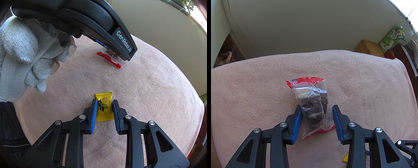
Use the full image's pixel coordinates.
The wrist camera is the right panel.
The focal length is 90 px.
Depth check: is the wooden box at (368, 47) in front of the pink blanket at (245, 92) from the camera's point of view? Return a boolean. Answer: false
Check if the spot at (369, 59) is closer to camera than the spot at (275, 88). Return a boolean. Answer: false
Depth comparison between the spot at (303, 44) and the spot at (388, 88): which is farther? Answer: the spot at (303, 44)
